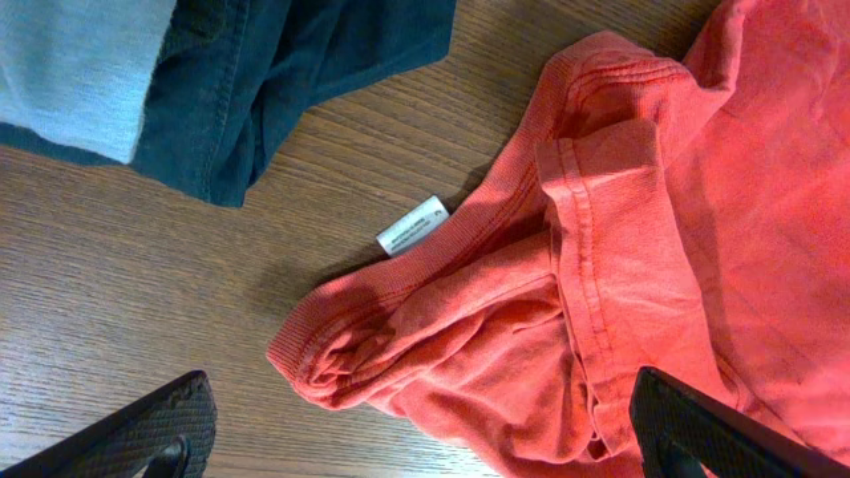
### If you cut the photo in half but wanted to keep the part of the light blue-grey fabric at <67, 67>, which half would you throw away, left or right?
right

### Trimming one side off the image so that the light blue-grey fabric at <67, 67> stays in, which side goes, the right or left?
right

